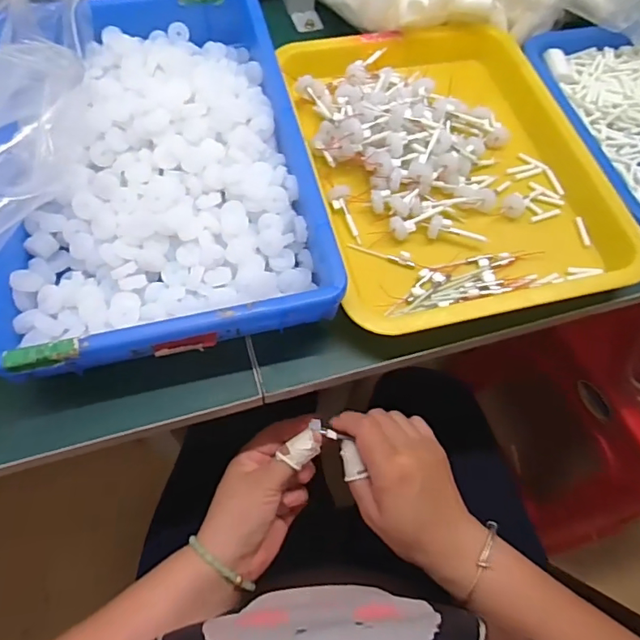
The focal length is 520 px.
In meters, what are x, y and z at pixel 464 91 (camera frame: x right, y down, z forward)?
(0.153, -0.244, 0.547)

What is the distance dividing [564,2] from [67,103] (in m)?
0.53

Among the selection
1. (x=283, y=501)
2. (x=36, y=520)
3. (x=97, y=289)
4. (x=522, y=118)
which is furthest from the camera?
(x=36, y=520)

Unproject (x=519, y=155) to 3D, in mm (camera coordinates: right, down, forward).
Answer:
(193, -162, 504)

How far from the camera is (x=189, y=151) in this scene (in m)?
0.42

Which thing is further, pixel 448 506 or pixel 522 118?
pixel 522 118

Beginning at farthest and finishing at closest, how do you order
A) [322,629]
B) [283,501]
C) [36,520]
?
[36,520] → [283,501] → [322,629]

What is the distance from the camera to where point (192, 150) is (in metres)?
0.42

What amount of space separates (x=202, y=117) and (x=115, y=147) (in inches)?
3.09

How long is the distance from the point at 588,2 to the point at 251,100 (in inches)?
15.55

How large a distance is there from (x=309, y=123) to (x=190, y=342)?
0.820ft

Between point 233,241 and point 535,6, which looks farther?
point 535,6

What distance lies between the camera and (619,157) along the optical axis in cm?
49.9

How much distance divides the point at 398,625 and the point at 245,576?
13.4 cm

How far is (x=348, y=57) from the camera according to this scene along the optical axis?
524mm

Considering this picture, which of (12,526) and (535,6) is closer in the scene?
(535,6)

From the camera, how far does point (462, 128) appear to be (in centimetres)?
50.3

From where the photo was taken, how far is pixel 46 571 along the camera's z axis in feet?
3.07

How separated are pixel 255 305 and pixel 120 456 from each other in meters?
0.76

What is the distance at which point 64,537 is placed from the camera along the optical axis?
37.48 inches

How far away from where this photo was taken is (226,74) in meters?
0.47

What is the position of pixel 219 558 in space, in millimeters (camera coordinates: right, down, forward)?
(-75, 174, 390)

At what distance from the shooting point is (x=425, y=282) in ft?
1.41
